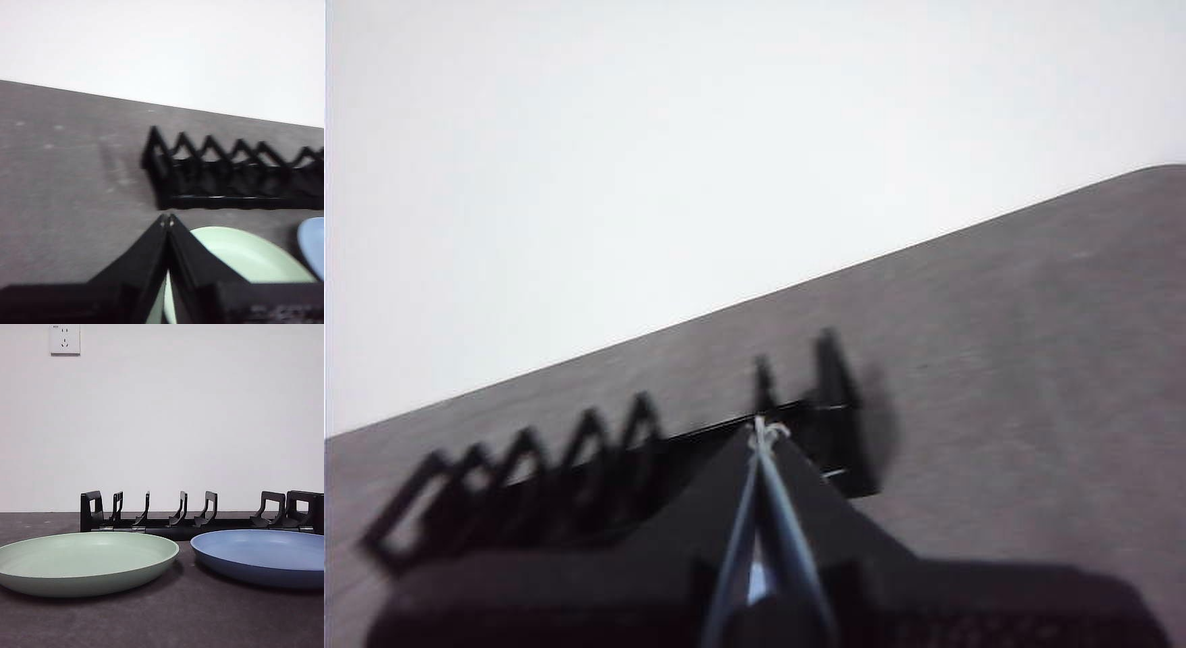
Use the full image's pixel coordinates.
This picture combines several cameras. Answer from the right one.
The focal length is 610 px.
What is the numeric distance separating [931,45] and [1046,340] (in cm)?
35.8

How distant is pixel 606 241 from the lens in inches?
30.87

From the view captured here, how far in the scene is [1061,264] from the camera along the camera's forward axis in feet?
1.986

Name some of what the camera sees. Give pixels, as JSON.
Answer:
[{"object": "rack", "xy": [606, 468]}]

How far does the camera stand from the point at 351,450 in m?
0.855

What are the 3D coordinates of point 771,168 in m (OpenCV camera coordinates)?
(0.006, -0.186, 0.734)

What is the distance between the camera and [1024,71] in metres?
0.676

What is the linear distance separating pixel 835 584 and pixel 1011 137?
73.9cm

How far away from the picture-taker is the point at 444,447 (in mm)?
754

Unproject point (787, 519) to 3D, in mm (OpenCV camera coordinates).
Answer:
(3, 30, 92)

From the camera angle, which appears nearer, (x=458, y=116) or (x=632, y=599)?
(x=632, y=599)

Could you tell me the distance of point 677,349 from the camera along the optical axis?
0.764m

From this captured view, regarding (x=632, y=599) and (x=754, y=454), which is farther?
(x=754, y=454)

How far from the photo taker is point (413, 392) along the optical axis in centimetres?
90.0

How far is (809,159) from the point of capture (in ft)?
2.389

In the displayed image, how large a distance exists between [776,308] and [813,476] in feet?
2.169

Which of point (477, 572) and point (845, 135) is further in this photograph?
point (845, 135)

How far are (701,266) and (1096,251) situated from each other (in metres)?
0.454
